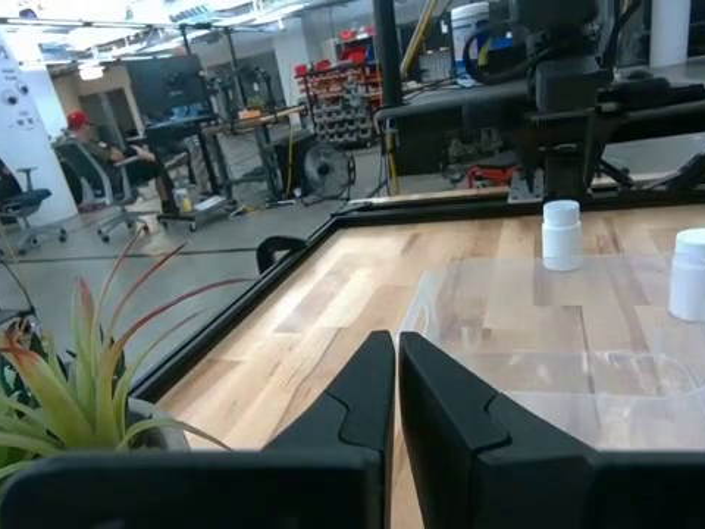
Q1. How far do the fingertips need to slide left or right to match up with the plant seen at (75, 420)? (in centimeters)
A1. left 9.5

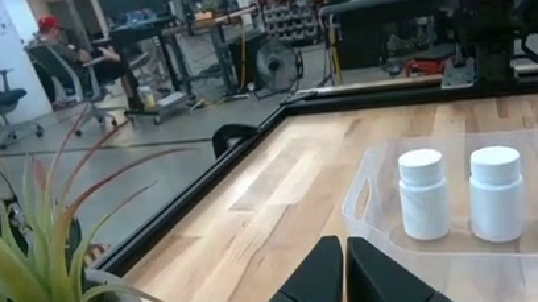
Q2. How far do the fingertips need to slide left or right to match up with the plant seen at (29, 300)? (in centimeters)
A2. left 9.9

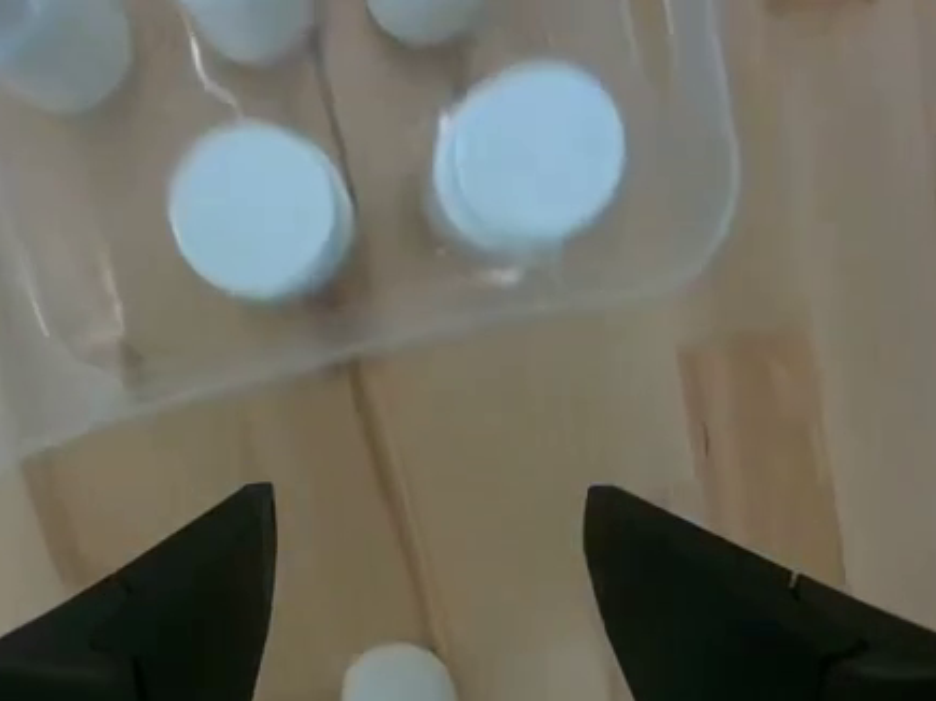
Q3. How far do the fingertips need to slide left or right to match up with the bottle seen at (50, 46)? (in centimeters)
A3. left 8.9

